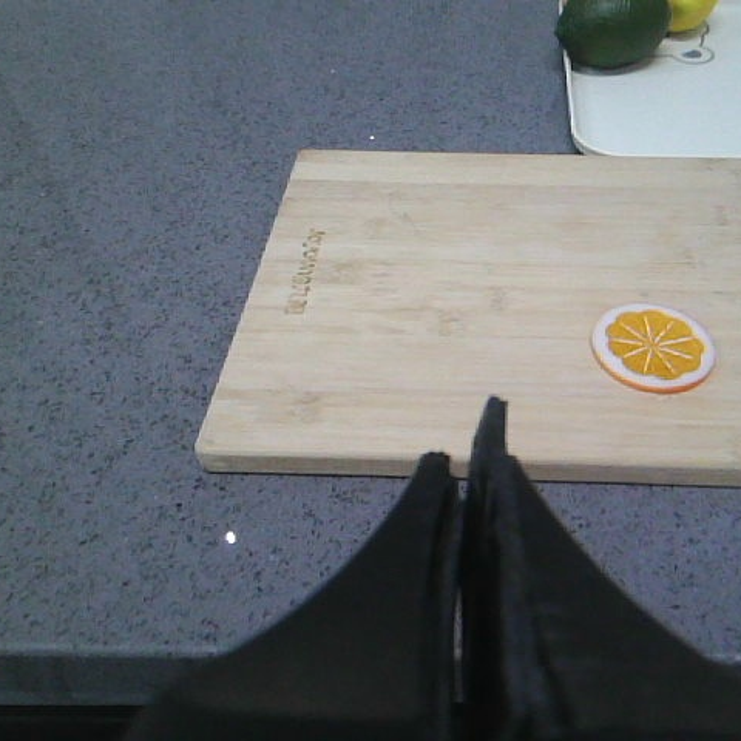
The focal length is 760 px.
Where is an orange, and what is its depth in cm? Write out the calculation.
Pixel: (649, 346)
Endpoints: (591, 338), (714, 358)
Span in pixels = √((714 − 591)² + (358 − 338)²) = 125 px
True span ≈ 5.8 cm
Depth = focal length × true span ÷ span in pixels = 760 × 5.8 ÷ 125 = 35.3 cm
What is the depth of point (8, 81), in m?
0.592
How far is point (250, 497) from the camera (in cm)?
32.6
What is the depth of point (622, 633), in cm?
7.1
